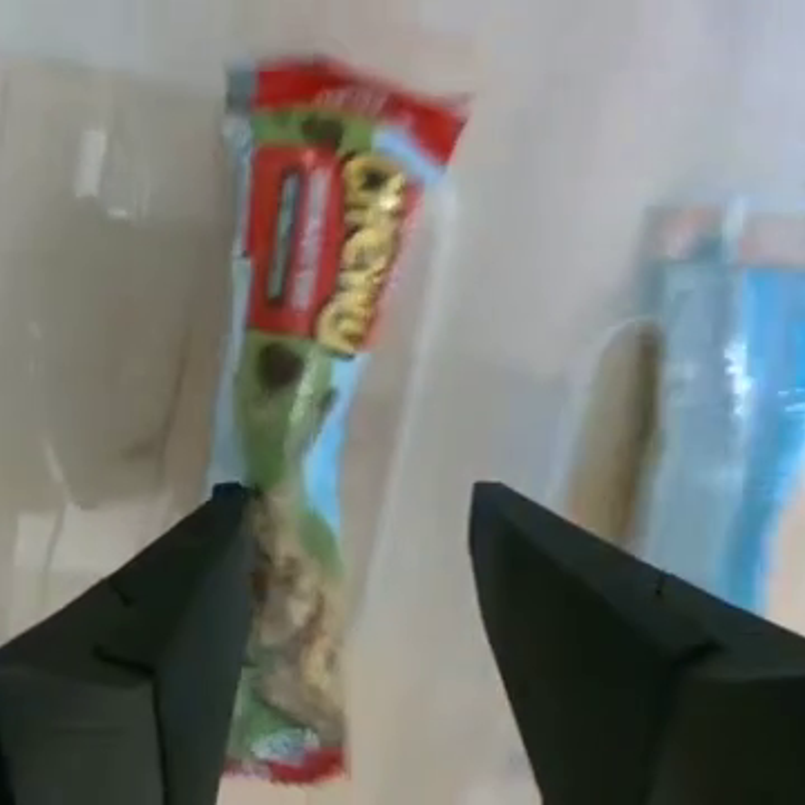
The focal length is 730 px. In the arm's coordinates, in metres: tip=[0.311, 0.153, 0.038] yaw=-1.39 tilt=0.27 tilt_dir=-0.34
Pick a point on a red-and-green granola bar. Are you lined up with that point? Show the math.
Red-and-green granola bar: at (318, 336)
Where the gripper would land: (354, 491)
Offset right in the picture: about -0.007 m
Offset up in the picture: about 0.028 m
Picture right, in the arm's axes = (cos(yaw), sin(yaw)) = (cos(-1.39), sin(-1.39)) = (0.180, -0.984)
Picture up, in the arm's axes = (-sin(yaw), cos(yaw)) = (0.984, 0.180)
Move = offset right * picture right + offset up * picture up = -0.007 * (0.180, -0.984) + 0.028 * (0.984, 0.180) = (0.026, 0.012) m
Target = tip + move = (0.311, 0.153) + (0.026, 0.012) = (0.337, 0.165) m
Distance to move = sqrt(0.026^2 + 0.012^2) = 0.029 m
Lined up (within 0.02 m)? 0.029 >= 0.02, so no
